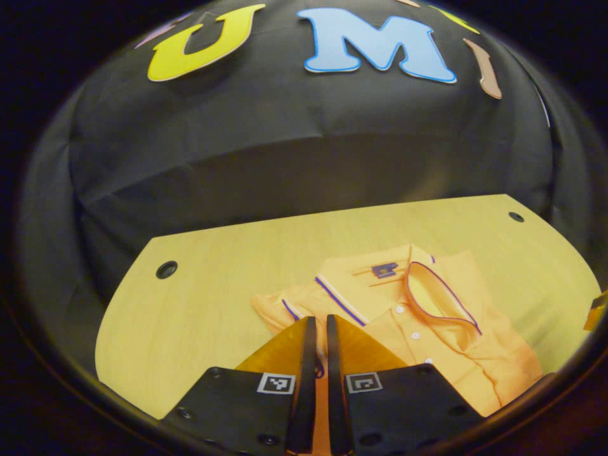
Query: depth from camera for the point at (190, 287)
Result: 315 millimetres
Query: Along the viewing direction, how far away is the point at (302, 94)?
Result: 359 millimetres
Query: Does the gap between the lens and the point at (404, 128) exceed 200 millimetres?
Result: Yes
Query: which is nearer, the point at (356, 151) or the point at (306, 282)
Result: The point at (306, 282)
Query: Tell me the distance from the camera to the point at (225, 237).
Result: 447 millimetres
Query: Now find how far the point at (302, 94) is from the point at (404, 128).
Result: 251 millimetres
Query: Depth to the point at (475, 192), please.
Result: 475 millimetres
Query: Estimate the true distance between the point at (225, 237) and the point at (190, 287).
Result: 166 millimetres
